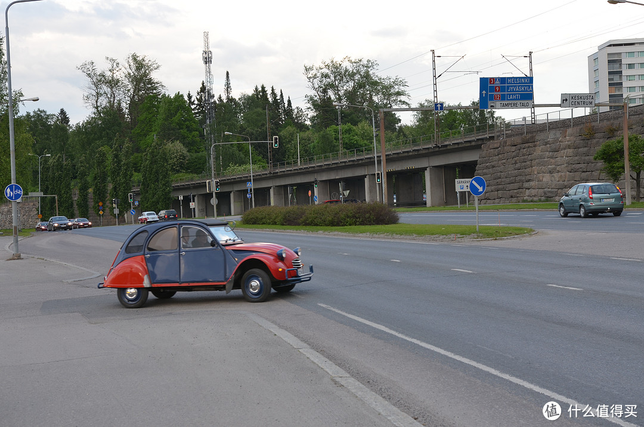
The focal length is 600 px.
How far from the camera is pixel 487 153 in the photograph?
190 feet

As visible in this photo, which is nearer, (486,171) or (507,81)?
(507,81)

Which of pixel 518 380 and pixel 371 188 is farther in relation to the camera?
pixel 371 188

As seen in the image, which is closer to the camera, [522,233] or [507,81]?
[522,233]

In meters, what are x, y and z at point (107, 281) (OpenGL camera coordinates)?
(-3.95, -1.25, -11.13)

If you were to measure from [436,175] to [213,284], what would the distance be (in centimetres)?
5770

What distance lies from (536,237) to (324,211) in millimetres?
17340

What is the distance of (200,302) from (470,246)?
482 inches

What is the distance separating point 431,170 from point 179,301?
56.8 m

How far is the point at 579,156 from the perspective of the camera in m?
47.0

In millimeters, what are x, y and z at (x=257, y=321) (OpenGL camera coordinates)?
(-972, -1622, -9086)

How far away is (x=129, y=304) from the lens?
11.1 metres

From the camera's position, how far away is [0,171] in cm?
5450

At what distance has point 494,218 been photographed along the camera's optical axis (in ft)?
117

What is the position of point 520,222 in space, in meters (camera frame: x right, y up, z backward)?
(10.04, -0.45, -30.62)

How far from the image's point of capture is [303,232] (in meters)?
36.2

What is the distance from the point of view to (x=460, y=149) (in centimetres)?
6222

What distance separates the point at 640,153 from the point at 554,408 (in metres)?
38.0

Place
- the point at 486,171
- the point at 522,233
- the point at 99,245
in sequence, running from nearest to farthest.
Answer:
the point at 522,233
the point at 99,245
the point at 486,171

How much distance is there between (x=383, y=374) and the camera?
605cm

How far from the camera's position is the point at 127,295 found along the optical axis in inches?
438

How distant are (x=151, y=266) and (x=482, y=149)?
5185cm

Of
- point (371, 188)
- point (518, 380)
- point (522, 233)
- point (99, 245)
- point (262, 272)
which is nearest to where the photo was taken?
point (518, 380)
